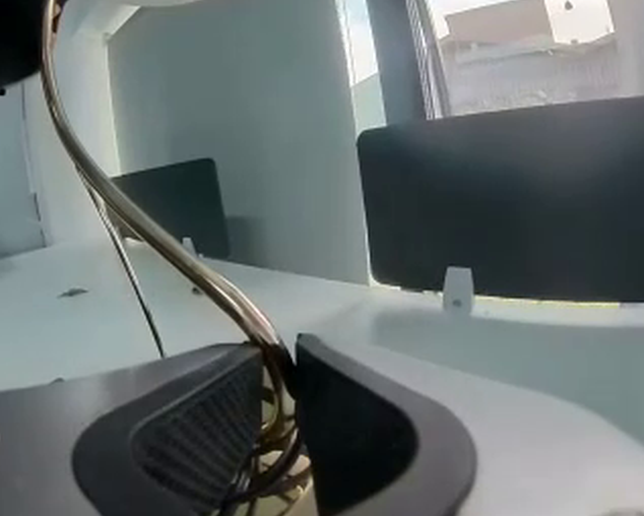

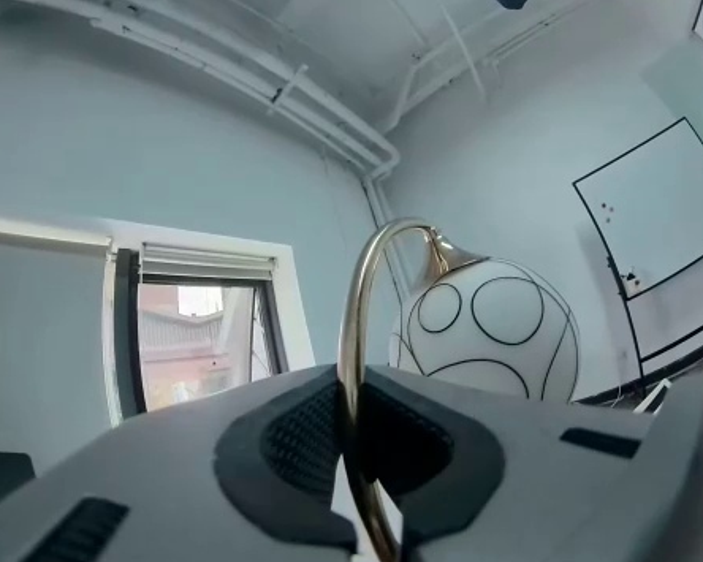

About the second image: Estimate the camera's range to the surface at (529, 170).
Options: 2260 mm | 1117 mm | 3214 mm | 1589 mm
1589 mm

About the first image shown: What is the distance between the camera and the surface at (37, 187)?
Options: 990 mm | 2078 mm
990 mm

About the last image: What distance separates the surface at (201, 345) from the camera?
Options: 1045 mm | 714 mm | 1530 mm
1045 mm

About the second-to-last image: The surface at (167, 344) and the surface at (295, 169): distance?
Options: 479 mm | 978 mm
479 mm

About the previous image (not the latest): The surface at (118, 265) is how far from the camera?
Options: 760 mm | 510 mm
760 mm

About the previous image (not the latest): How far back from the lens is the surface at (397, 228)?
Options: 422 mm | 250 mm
422 mm

